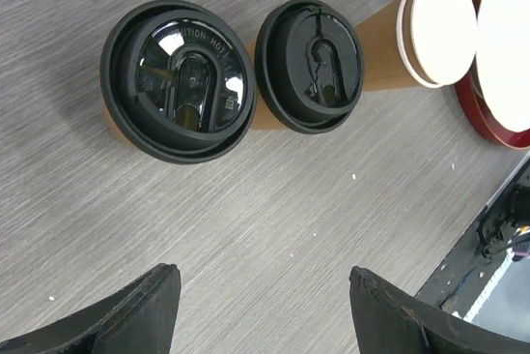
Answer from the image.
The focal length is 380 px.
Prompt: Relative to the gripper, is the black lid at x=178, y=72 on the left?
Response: Yes

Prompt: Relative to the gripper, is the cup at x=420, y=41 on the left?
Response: No

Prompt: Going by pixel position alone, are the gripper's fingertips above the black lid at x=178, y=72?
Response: No

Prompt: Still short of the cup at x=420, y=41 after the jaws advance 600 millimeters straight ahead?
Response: No

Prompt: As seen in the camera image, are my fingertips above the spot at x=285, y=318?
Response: Yes

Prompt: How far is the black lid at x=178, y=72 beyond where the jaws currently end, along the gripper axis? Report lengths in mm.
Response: Roughly 109 millimeters

